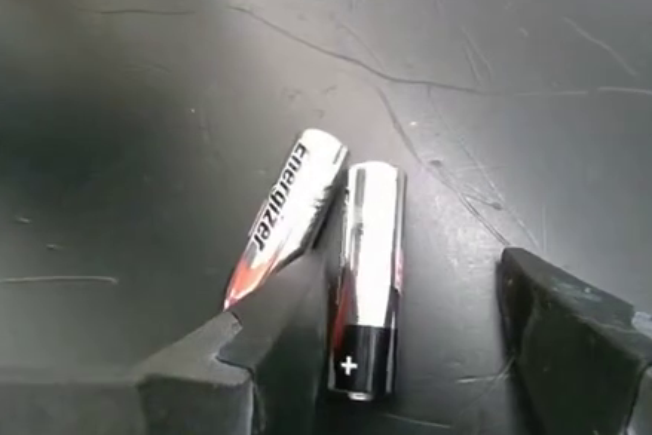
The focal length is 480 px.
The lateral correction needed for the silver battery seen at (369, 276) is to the left.
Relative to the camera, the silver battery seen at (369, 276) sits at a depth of 0.105 m.
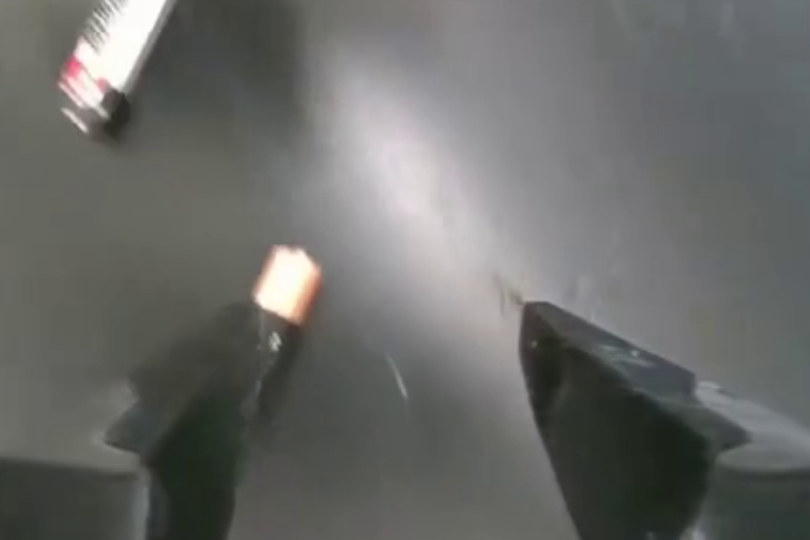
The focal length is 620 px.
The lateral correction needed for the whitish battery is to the left.
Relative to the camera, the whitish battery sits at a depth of 0.173 m.
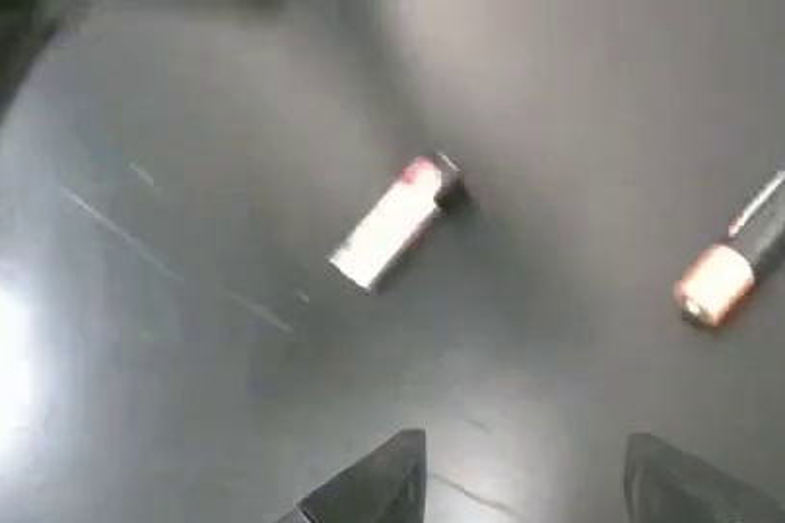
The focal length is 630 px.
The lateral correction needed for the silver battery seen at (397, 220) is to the left.
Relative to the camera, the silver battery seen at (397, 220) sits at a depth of 0.207 m.
